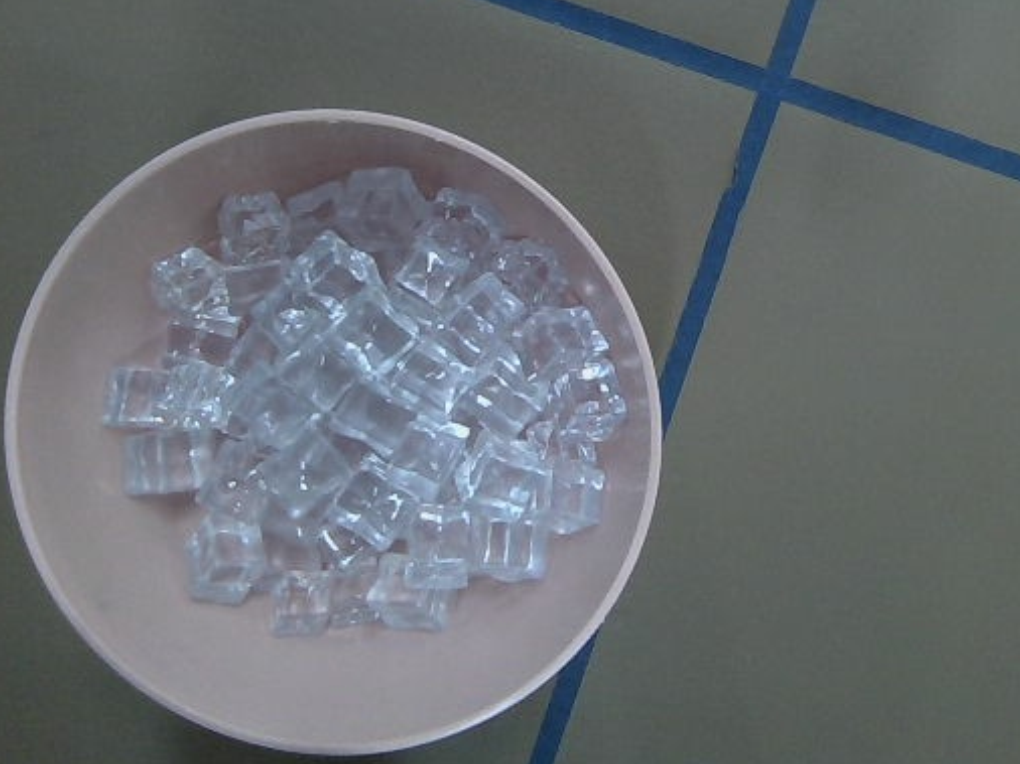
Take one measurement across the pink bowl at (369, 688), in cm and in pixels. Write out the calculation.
Real size ~ 20.3 cm
Edge pixels: (5, 432), (660, 432)
Size in the image = 660 - 5 = 655 px
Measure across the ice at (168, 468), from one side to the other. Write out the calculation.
Real size ~ 2.2 cm
Edge pixels: (168, 432), (168, 492)
Size in the image = 492 - 432 = 60 px
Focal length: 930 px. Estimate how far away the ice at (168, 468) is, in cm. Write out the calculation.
Distance = focal length * real size / size in the image = 930 * 2.2 / 60 = 34.1 cm
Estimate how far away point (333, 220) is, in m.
0.334
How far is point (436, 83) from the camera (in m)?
0.374
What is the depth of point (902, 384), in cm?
38.7
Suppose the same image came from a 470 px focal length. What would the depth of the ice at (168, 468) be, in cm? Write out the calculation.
Distance = focal length * real size / size in the image = 470 * 2.2 / 60 = 17.2 cm
